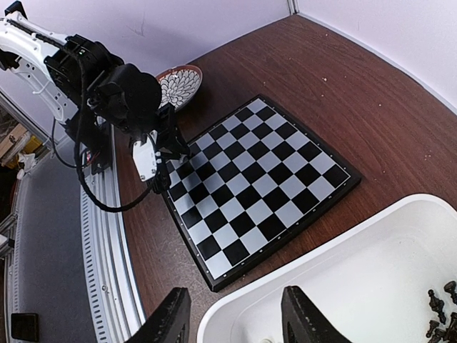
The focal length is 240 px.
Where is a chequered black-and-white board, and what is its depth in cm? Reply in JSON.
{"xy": [260, 176], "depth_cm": 39.3}
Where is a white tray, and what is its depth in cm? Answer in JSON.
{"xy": [368, 279], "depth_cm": 27.0}
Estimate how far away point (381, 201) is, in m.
0.32
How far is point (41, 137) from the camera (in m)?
0.68
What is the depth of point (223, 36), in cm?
73.6
